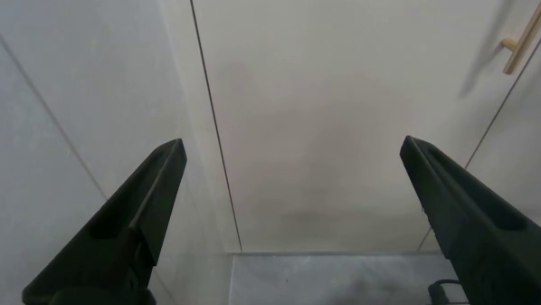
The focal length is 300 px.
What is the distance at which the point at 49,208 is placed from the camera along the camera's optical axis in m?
0.170

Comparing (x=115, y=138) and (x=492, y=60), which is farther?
(x=492, y=60)

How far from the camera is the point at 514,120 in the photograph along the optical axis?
40.6 centimetres

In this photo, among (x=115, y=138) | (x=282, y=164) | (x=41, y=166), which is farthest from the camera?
(x=282, y=164)

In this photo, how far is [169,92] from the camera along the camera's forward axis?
1.052 ft

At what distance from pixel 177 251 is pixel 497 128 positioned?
18.74 inches

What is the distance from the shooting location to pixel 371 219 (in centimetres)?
57.8

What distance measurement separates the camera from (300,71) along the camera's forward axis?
348 mm

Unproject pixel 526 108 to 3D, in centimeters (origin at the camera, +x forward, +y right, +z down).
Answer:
(39.2, 34.8, -6.0)

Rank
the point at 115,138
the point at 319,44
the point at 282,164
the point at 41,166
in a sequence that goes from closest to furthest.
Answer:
the point at 41,166, the point at 115,138, the point at 319,44, the point at 282,164

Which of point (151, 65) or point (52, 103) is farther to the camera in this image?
point (151, 65)

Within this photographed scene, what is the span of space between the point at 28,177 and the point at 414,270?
0.790m

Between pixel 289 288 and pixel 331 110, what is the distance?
1.616 feet

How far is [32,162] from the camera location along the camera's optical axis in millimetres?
159

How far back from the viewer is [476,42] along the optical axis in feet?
1.078

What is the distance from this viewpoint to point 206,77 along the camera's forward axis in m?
0.350

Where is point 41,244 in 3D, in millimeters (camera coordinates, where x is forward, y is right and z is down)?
(165, -131, 53)

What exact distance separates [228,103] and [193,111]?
4.8 cm

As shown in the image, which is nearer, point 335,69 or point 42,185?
point 42,185

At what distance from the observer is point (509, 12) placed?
30.6 centimetres

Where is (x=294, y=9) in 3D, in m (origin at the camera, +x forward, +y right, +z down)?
(0.299, 0.024, -0.145)

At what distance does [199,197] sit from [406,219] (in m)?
0.411

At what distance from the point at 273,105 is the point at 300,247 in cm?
39.4
